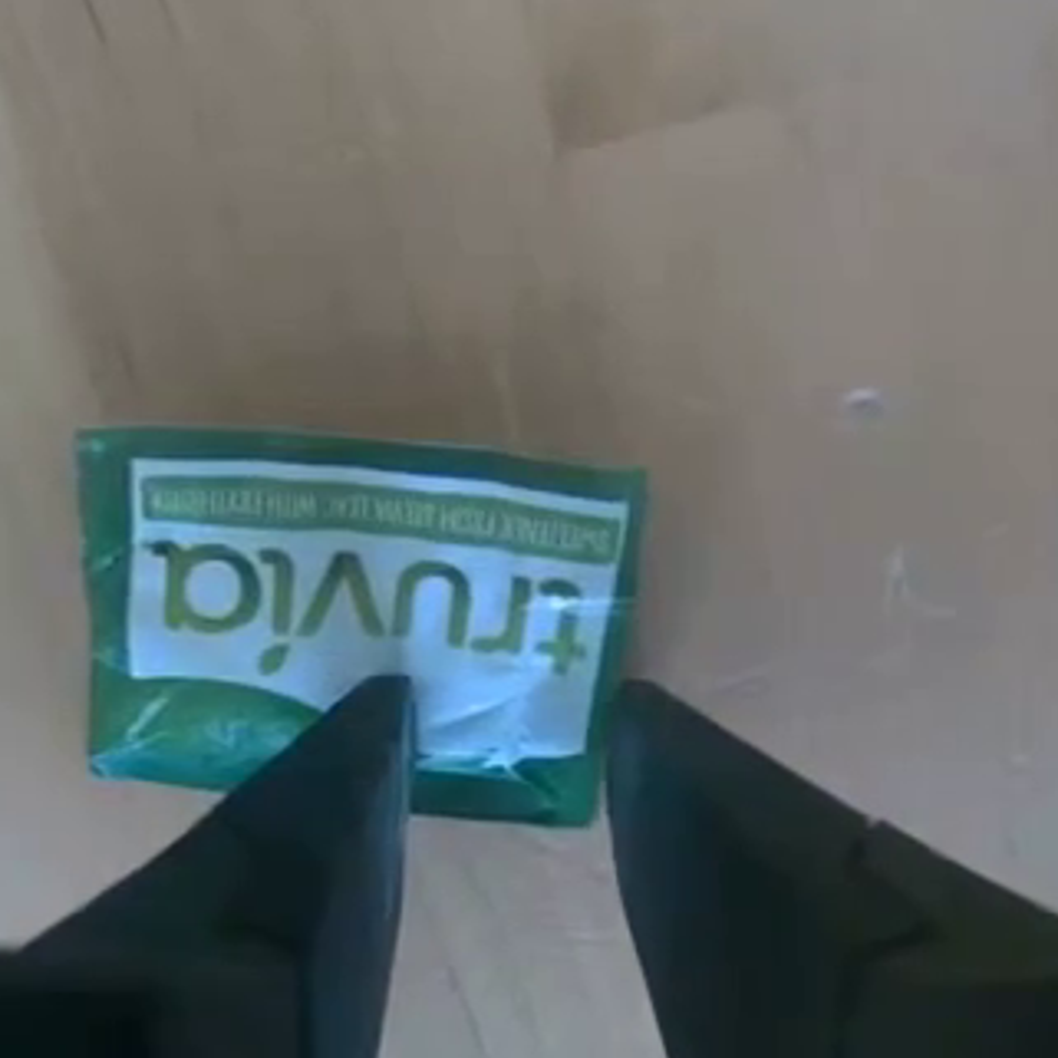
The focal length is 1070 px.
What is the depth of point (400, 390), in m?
0.09
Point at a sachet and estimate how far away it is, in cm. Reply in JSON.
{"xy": [482, 756], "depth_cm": 9.8}
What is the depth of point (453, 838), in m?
0.11
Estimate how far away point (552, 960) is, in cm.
11.2
